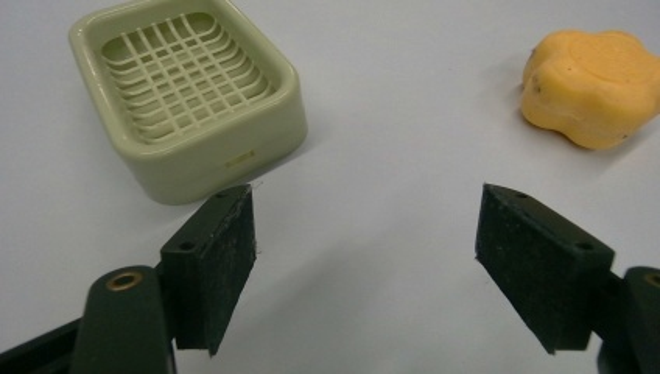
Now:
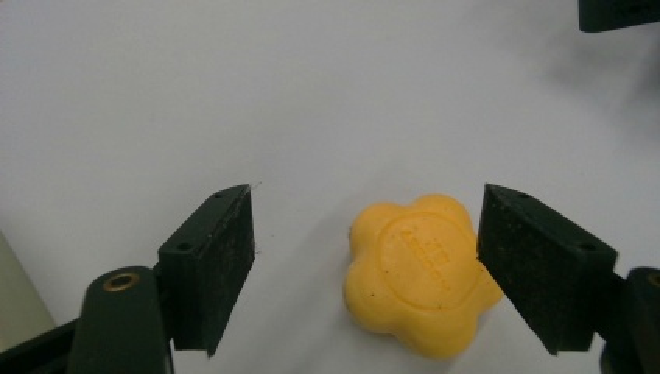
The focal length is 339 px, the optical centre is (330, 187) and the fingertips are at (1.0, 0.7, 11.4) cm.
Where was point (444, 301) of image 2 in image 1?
[631, 78]
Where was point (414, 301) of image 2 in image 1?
[604, 75]
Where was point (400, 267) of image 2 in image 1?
[591, 57]
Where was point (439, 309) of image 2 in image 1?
[627, 83]
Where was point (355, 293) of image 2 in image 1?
[551, 70]
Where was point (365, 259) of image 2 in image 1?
[557, 55]
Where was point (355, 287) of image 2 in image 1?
[551, 67]
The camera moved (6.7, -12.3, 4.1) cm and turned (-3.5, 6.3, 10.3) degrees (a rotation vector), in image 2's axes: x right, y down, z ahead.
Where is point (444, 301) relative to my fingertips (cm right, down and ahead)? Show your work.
Same point in image 1: (631, 78)
Lens distortion: small
Without the rotation = (631, 78) rotated by (3.5, -6.3, -10.3) degrees = (553, 18)
Disparity in y = 18 − 301 = -283 px
Pixels from centre = 18 − 187 = -169 px
Depth = (focal length × move down − pixels from centre × move ahead) ÷ disparity = (339 × (-12.3) − (-169) × 4.1) ÷ (-283) = (-4169.7 − (-692.9)) ÷ (-283) = -3476.8 ÷ (-283) = 12.3 cm
Right of the camera = (x − centre x) × depth ÷ focal length = (444 − 330) × 12.3 ÷ 339 = 4.1 cm
Down from the camera = (y − centre y) × depth ÷ focal length = (301 − 187) × 12.3 ÷ 339 = 4.1 cm
Offset = (right, down, depth) − fingertips = (4.1, 4.1, 12.3) − (1.0, 0.7, 11.4) = (3.1, 3.4, 0.9) cm
Between the fingers? no
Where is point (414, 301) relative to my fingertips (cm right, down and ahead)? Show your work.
Same point in image 1: (604, 75)
Lens distortion: small
Without the rotation = (604, 75) rotated by (3.5, -6.3, -10.3) degrees = (529, 19)
Disparity in y = 19 − 301 = -282 px
Pixels from centre = 19 − 187 = -168 px
Depth = (focal length × move down − pixels from centre × move ahead) ÷ disparity = (339 × (-12.3) − (-168) × 4.1) ÷ (-282) = (-4169.7 − (-688.8)) ÷ (-282) = -3480.9 ÷ (-282) = 12.3 cm
Right of the camera = (x − centre x) × depth ÷ focal length = (414 − 330) × 12.3 ÷ 339 = 3.0 cm
Down from the camera = (y − centre y) × depth ÷ focal length = (301 − 187) × 12.3 ÷ 339 = 4.1 cm
Offset = (right, down, depth) − fingertips = (3.0, 4.1, 12.3) − (1.0, 0.7, 11.4) = (2.0, 3.4, 0.9) cm
Between the fingers? no
